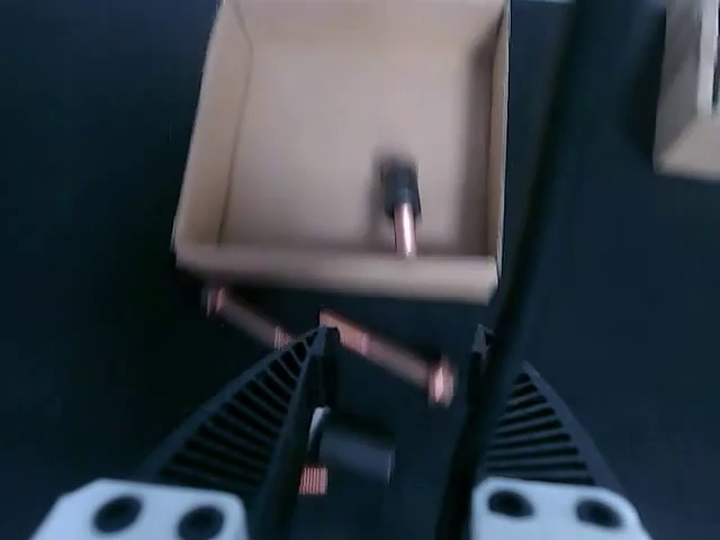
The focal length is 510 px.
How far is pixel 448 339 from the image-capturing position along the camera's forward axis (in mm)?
253

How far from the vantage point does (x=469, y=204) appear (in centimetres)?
27.2

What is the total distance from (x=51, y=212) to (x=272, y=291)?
0.449ft

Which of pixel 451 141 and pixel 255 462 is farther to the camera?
pixel 451 141

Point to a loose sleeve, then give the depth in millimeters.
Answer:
(358, 453), 231 millimeters

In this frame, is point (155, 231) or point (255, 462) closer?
point (255, 462)

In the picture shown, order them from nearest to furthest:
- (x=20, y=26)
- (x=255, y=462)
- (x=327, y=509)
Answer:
(x=255, y=462) → (x=327, y=509) → (x=20, y=26)

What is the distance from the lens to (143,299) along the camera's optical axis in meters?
0.276

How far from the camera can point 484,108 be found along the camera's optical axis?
287 mm

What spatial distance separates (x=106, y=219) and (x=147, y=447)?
0.125m

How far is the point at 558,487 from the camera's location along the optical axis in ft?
0.254

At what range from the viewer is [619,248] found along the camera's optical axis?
256mm

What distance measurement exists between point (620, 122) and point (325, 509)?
25.0cm

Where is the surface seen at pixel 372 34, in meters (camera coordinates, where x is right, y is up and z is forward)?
(0.011, 0.132, 0.296)

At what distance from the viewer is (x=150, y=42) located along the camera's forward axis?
12.52 inches

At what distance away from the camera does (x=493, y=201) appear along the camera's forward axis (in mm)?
256

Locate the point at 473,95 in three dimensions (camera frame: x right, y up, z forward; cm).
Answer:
(6.7, 9.4, 28.9)
